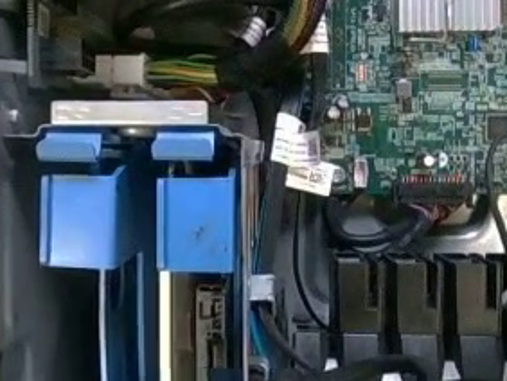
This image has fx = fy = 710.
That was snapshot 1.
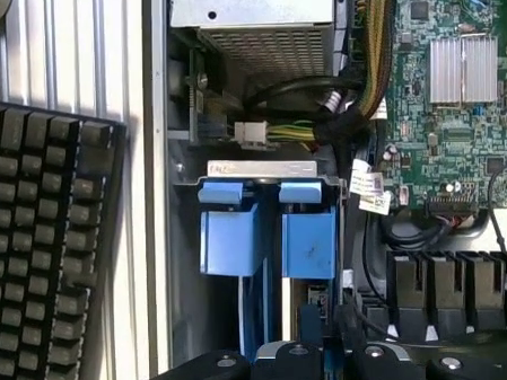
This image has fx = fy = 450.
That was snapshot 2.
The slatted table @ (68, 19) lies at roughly fourteen inches from the camera.
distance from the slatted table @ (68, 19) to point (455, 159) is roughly twelve inches
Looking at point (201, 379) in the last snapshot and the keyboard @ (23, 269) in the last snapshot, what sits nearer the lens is point (201, 379) in the last snapshot.
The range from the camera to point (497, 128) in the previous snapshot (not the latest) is thirteen inches.
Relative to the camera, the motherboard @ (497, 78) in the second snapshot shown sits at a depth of eleven inches.
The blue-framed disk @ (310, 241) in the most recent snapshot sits seven inches from the camera.
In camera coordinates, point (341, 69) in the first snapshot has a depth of thirteen inches.
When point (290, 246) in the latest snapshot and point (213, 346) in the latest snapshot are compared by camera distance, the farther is point (213, 346) in the latest snapshot.
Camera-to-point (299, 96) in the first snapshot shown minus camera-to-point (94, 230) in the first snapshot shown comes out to three inches.
